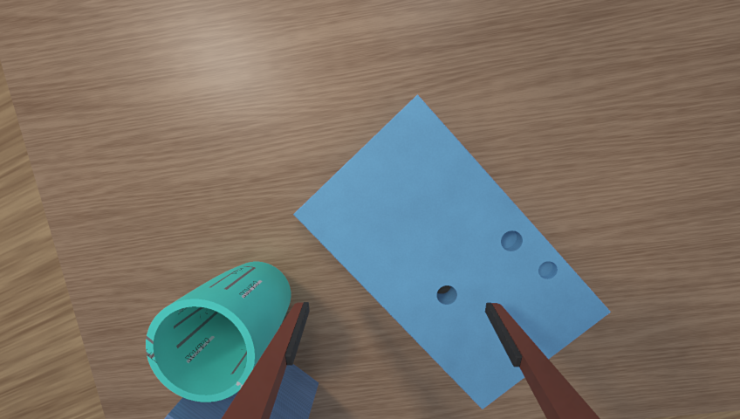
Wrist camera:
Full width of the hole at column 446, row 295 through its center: 0.5 in
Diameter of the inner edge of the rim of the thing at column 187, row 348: 1.6 in
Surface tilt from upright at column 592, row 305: 90 degrees
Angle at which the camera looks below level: 82 degrees
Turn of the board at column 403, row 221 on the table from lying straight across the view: 47 degrees
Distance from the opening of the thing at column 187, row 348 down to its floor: 2.1 in
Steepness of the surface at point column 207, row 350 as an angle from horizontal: 88 degrees
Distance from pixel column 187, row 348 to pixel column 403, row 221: 5.0 in
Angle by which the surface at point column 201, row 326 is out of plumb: 2 degrees
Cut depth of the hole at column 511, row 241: 0.3 in
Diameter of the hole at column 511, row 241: 0.5 in
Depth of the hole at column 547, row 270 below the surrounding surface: 0.2 in
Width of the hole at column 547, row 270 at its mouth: 0.4 in
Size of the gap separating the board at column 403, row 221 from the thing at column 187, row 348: 1.4 in
